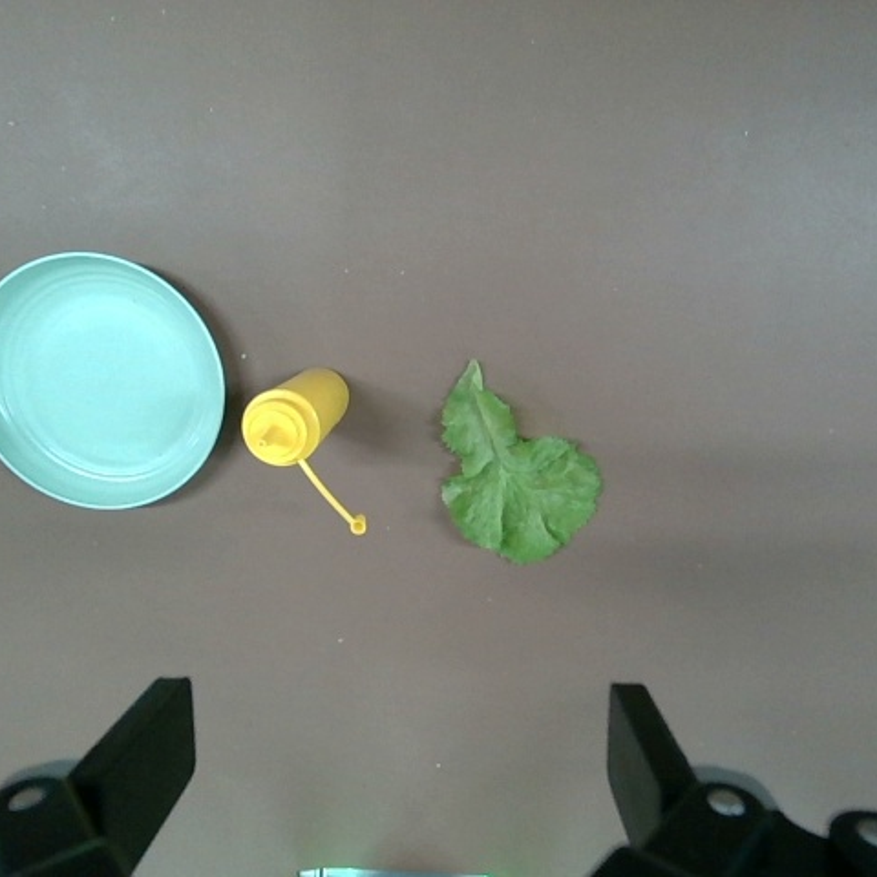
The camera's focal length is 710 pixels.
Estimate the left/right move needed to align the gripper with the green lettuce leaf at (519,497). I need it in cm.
Right by 6.8 centimetres.
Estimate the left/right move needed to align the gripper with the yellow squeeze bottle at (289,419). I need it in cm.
Left by 8.3 centimetres.
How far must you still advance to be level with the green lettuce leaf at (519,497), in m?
0.409 metres.
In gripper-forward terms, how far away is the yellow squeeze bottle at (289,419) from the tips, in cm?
25.8 centimetres.
